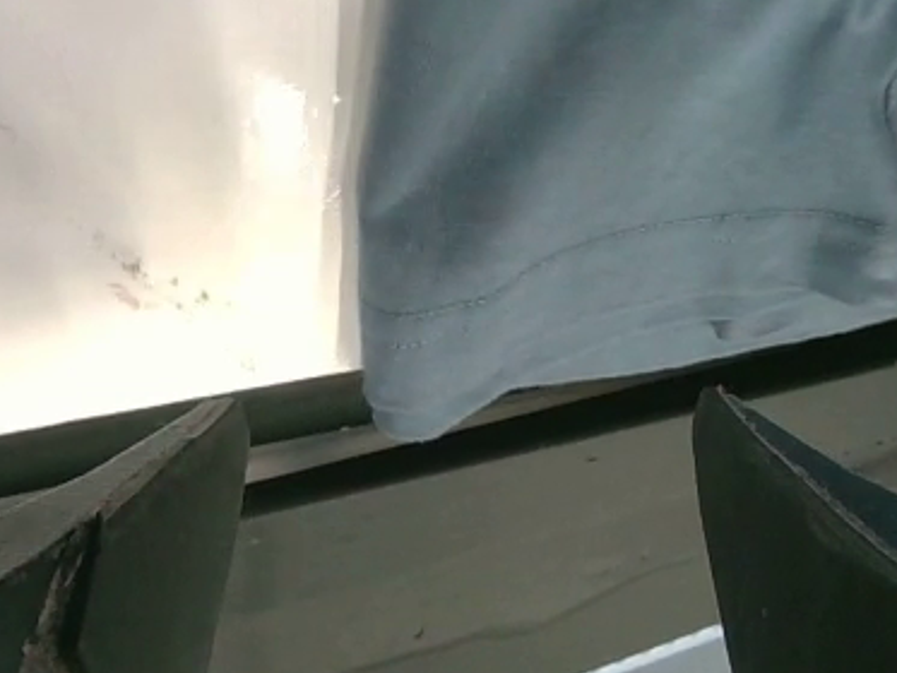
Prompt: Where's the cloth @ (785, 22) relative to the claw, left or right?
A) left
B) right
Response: B

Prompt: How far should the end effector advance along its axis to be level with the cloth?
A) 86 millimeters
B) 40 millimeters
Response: A

